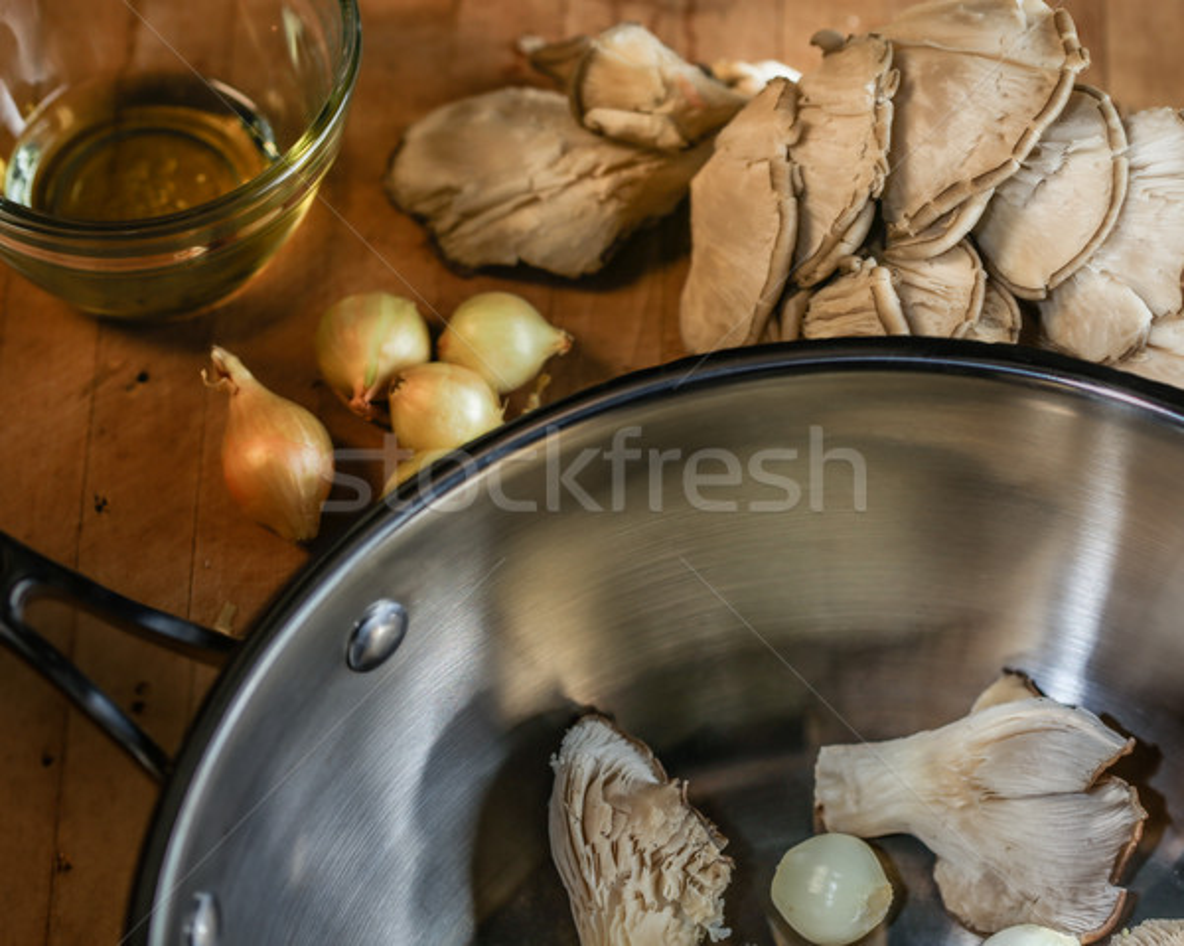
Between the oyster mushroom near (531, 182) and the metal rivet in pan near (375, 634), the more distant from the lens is the oyster mushroom.
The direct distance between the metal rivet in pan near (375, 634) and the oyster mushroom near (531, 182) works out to 15.2 cm.
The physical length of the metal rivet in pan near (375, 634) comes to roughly 1.5 cm.
